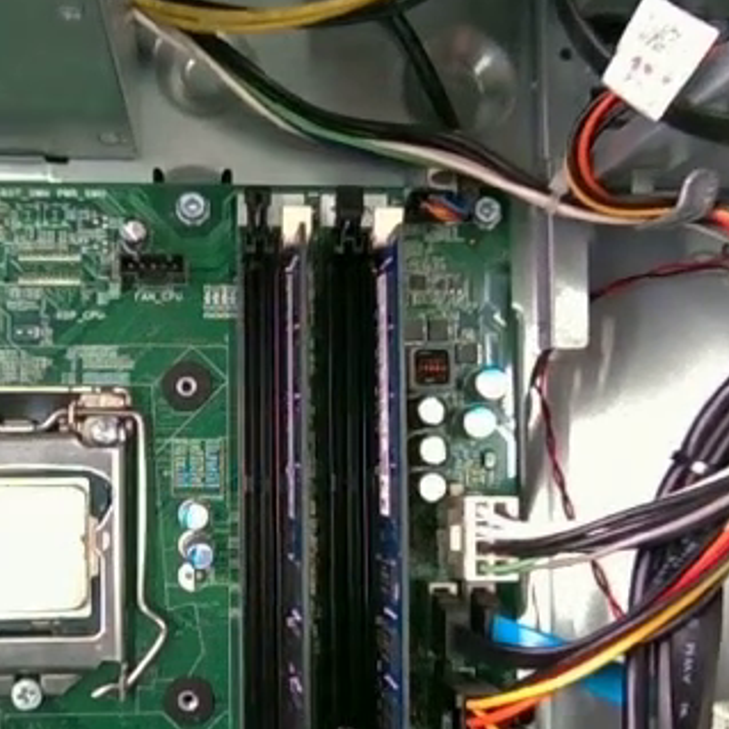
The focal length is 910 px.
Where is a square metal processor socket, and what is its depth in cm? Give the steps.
Pixel: (23, 531)
Endpoints: (22, 478), (22, 620)
Apparent size = 620 - 478 = 142 px
Physical size ≈ 3.3 cm
Distance from the camera = focal length · physical size / apparent size = 910 · 3.3 / 142 = 21.1 cm
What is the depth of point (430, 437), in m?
0.210
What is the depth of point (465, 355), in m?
0.220
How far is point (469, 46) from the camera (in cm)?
23.6
